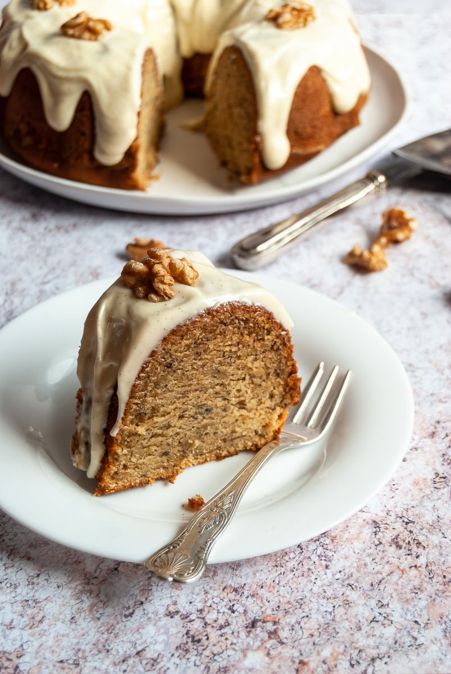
- closest between the silver fork and the silver cake server: the silver fork
